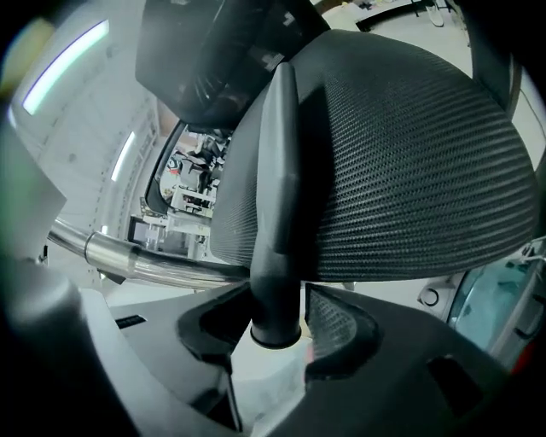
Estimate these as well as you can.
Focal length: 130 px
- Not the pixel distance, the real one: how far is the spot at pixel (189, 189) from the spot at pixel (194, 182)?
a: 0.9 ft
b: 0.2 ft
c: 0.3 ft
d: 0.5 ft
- a: 0.9 ft
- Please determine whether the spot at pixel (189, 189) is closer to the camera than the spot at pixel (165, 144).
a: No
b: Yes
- a: No
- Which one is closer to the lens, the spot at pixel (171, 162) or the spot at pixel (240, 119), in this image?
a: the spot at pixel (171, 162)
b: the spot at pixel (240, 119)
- b: the spot at pixel (240, 119)
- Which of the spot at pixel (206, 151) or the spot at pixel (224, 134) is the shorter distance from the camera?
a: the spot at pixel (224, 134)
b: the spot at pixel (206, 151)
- a: the spot at pixel (224, 134)
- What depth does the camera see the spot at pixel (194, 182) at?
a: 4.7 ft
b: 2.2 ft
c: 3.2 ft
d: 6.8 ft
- d: 6.8 ft
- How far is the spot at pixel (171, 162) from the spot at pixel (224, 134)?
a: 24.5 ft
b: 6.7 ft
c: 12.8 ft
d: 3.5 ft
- d: 3.5 ft
